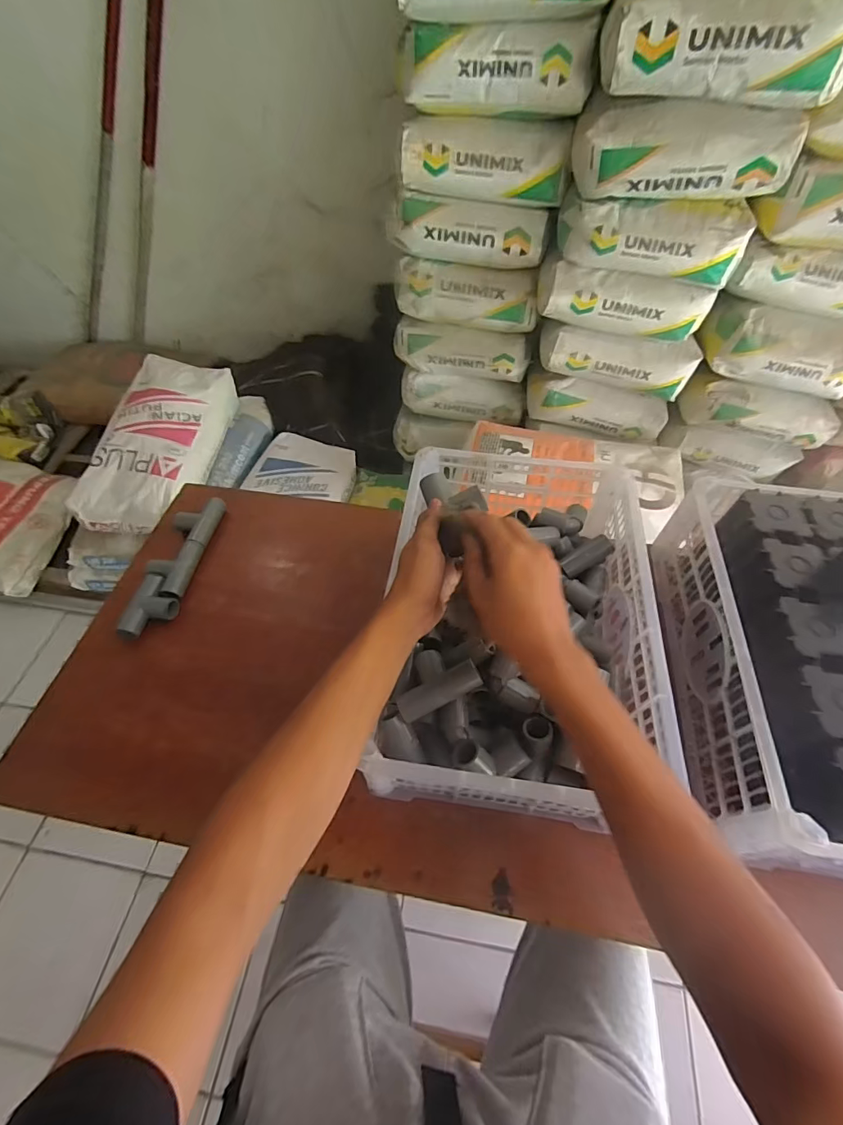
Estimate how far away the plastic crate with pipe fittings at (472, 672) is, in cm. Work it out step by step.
Edges: (522, 456), (522, 813)
Actual size: about 41.8 cm
Size in pixels = 813 - 456 = 357 px
Focal length: about 460 px
Distance from the camera = focal length * actual size / size in pixels = 460 * 41.8 / 357 = 53.9 cm
